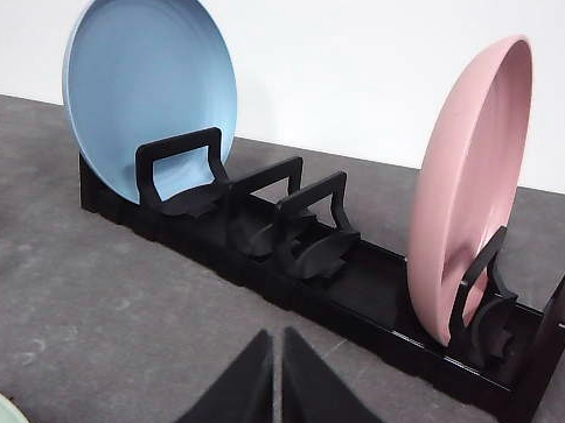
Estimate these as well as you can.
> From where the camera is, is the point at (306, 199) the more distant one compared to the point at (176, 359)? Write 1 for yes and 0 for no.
1
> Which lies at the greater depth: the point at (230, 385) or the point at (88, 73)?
The point at (88, 73).
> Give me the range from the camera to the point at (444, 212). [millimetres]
Roughly 267 mm.
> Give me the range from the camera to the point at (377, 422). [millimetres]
Roughly 81 mm.
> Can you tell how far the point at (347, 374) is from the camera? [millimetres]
Roughly 337 mm.
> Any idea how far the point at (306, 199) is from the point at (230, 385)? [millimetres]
Roughly 319 mm.
